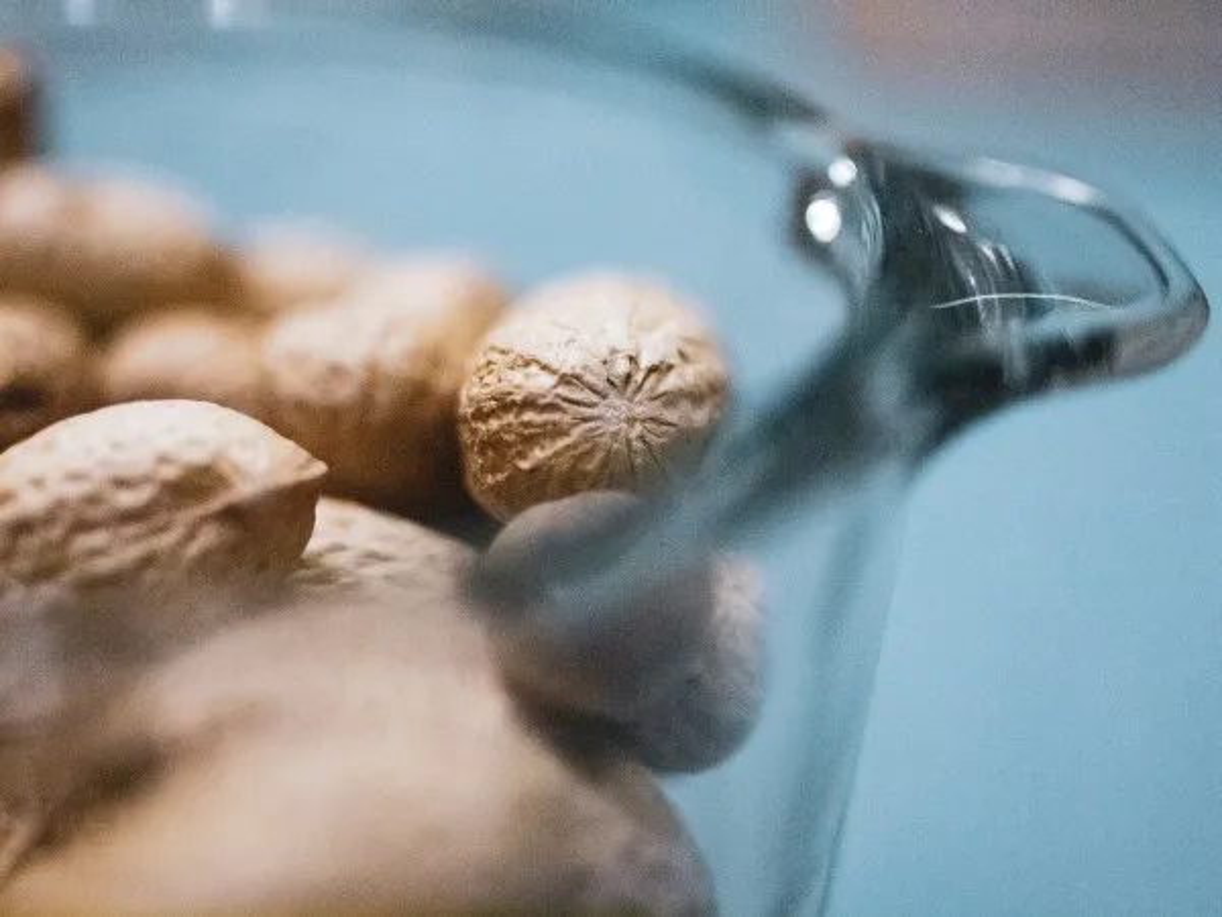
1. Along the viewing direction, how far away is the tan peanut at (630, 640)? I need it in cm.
Roughly 11.7 cm from the viewpoint.
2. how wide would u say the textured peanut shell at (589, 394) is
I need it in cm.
1.4 cm
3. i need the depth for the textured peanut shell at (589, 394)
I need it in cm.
I'd say 14.5 cm.
